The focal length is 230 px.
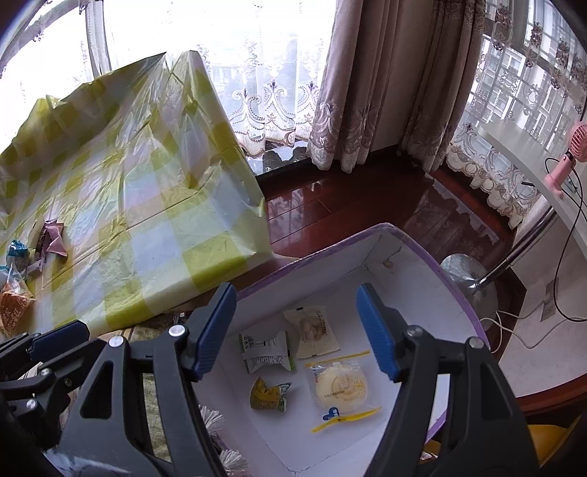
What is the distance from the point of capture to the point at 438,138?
107.0cm

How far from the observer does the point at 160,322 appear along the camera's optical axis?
0.192 m

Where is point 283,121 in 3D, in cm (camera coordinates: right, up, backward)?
(-6.9, 54.7, -105.7)

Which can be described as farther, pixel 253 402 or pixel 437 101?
pixel 437 101

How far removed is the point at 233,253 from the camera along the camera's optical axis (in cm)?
22.3

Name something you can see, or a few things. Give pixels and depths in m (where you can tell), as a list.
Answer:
- blue packet (16,251)
- green-and-white lemon packet (265,352): 0.270 m
- fan stand (473,282): 0.806 m
- orange packet (13,308)
- clear pastry packet (317,330)
- small yellow wrapper (265,394): 0.226 m

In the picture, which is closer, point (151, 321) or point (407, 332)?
point (407, 332)

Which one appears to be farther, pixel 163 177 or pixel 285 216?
pixel 285 216

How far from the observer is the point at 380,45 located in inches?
24.72

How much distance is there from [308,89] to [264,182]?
56.5 centimetres

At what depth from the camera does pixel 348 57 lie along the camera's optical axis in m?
0.670

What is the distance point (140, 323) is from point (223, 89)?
2.938 ft

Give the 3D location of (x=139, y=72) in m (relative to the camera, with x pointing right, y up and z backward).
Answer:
(-0.426, 0.421, -0.384)

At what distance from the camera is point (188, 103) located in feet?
0.878

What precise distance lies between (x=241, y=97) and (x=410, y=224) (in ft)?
3.589

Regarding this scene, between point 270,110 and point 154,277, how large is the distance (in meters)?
1.011

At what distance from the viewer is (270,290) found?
0.832 ft

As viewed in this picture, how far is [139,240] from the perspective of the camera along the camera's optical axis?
0.222 meters
